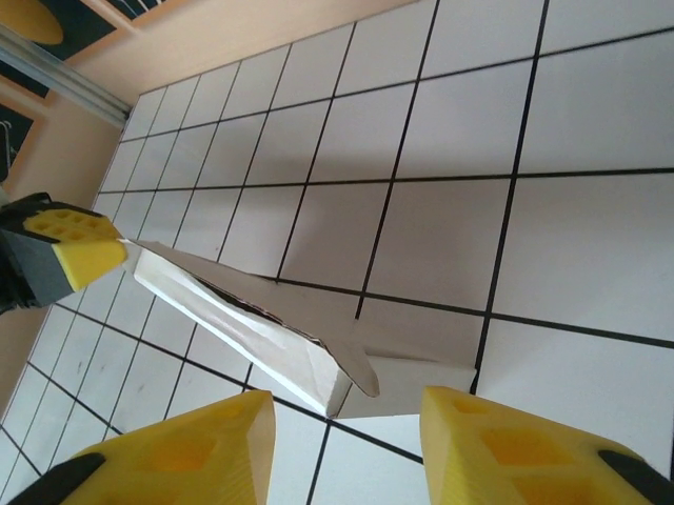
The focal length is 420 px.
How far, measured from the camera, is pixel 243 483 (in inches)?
2.71

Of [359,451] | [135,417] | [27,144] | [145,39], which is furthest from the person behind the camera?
[27,144]

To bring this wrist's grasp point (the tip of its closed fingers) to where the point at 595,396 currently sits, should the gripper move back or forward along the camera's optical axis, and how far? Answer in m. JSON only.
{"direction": "forward", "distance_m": 0.129}

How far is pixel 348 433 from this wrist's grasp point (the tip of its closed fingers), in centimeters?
22.7

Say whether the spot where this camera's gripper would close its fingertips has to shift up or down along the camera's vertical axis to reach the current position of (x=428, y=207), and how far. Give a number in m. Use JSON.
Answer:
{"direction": "up", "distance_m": 0.073}

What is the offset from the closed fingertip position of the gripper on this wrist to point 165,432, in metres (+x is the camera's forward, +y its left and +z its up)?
(-0.022, 0.031, 0.004)

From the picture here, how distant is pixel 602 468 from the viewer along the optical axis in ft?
0.189

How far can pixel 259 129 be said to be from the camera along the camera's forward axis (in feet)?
1.626

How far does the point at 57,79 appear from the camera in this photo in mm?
735

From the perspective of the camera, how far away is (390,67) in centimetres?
39.9

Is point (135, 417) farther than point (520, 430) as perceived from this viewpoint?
Yes

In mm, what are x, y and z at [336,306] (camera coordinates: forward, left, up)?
(343, 0, -41)

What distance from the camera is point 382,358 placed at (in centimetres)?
17.7

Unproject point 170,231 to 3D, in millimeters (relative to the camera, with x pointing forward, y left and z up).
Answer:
(540, 217, 32)

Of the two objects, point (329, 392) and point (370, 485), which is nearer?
point (329, 392)

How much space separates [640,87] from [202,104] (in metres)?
0.531

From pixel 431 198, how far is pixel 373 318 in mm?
104

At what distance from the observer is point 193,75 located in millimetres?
655

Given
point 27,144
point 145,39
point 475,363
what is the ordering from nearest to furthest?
point 475,363 → point 145,39 → point 27,144

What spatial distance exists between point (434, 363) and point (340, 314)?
13.0cm

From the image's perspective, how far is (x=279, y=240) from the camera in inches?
16.16

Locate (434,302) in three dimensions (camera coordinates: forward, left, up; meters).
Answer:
(0.294, -0.069, -0.032)

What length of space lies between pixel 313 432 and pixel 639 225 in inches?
10.15

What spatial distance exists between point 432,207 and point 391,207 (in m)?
0.037

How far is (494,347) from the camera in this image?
0.261 metres

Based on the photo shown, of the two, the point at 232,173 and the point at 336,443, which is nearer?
the point at 336,443

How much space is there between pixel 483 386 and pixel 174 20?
0.571 metres
